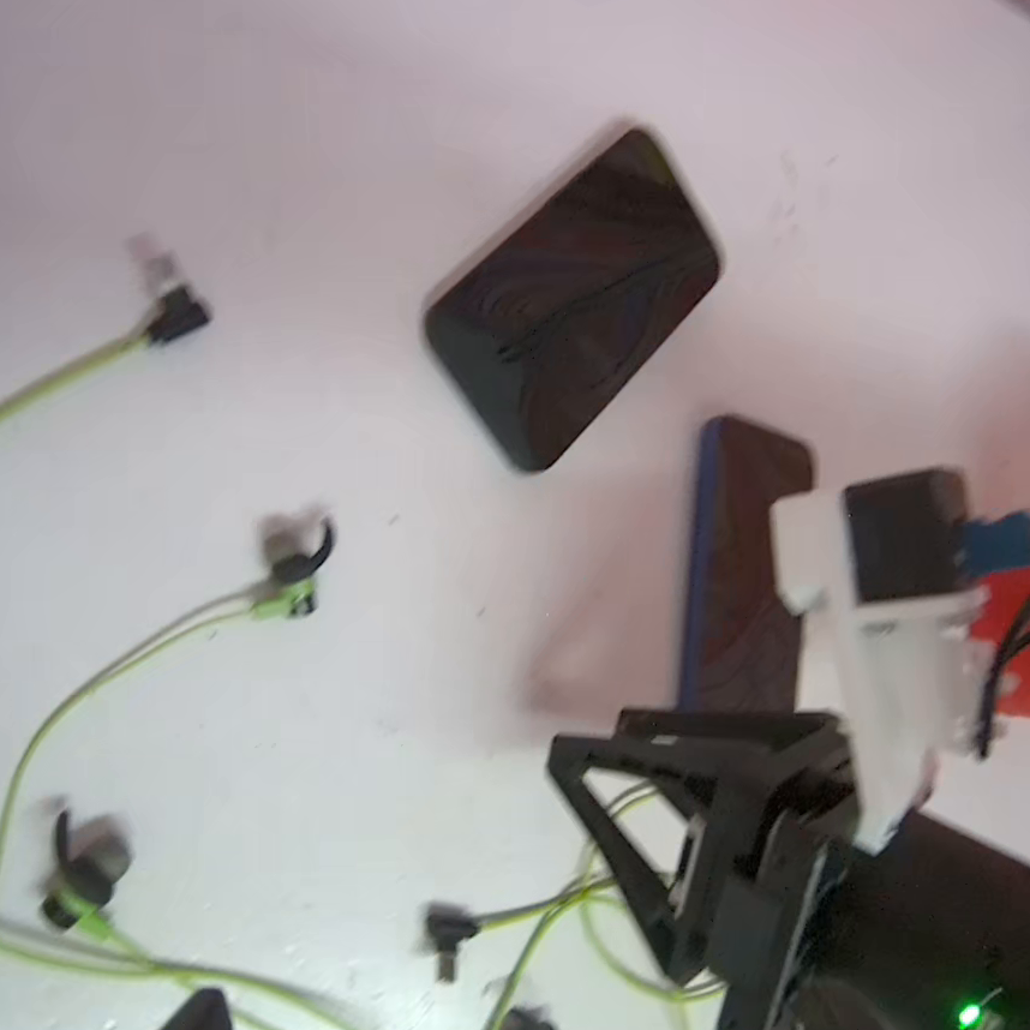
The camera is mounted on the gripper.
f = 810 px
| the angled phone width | 74mm. |
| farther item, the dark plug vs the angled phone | The angled phone. |
